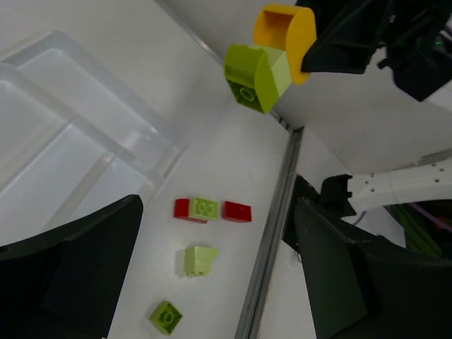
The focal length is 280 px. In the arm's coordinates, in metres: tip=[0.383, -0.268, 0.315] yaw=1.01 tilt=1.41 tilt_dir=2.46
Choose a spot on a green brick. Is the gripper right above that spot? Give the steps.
Green brick: pixel (256, 76)
Going straight down, the gripper lands at: (88, 269)
Offset right in the picture ≈ 0.021 m
Offset up in the picture ≈ 0.096 m
Picture right, in the arm's axes = (cos(yaw), sin(yaw)) = (cos(1.01), sin(1.01)) = (0.532, 0.847)
Picture up, in the arm's axes = (-sin(yaw), cos(yaw)) = (-0.847, 0.532)
Move = offset right × picture right + offset up × picture up = 0.021 × (0.532, 0.847) + 0.096 × (-0.847, 0.532) = (-0.070, 0.069) m
New position = tip + move = (0.383, -0.268) + (-0.070, 0.069) = (0.313, -0.199) m
Length of the move = √((-0.070)² + 0.069²) = 0.098 m
Lined up (within 0.02 m)? 0.098 ≥ 0.02, so no
